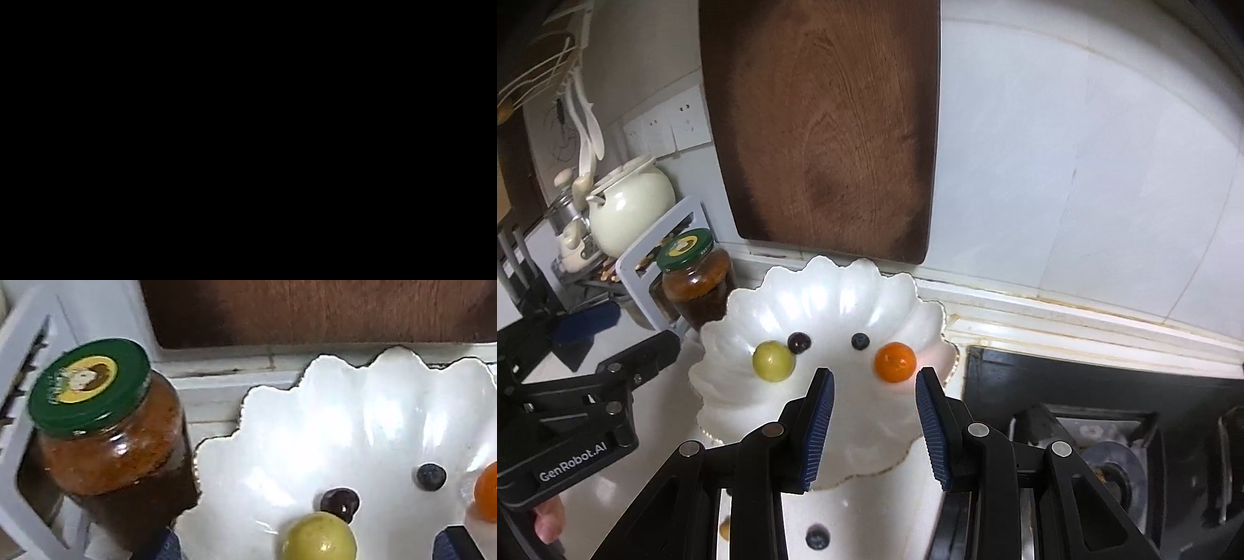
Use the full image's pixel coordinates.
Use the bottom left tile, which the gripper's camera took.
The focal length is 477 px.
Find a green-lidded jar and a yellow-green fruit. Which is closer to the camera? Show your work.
Green-lidded jar: pixel (110, 421), depth ≈ 24.6 cm
Yellow-green fruit: pixel (318, 549), depth ≈ 28.1 cm
Comparison: 24.6 < 28.1
Answer: green-lidded jar
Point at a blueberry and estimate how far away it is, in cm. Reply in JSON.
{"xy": [432, 477], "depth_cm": 34.3}
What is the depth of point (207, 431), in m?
0.42
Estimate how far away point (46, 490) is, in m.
0.30
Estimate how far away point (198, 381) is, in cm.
41.0
